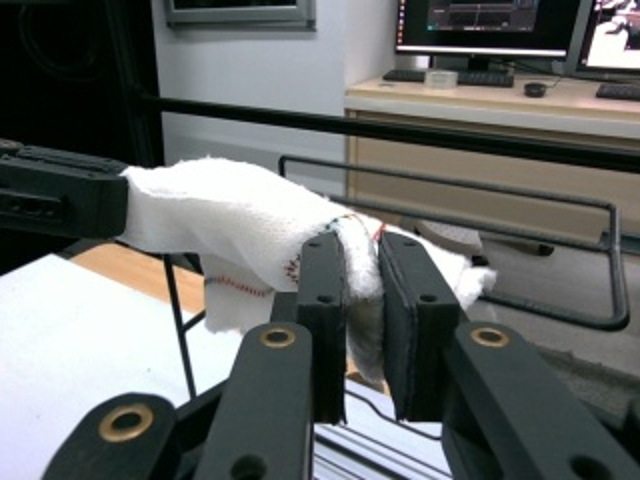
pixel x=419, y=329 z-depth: 0.07 m.
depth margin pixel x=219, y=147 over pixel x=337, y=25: 0.46 m.
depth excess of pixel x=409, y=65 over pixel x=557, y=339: 0.38 m.
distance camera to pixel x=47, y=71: 1.40 m.
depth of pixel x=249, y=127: 1.68 m.
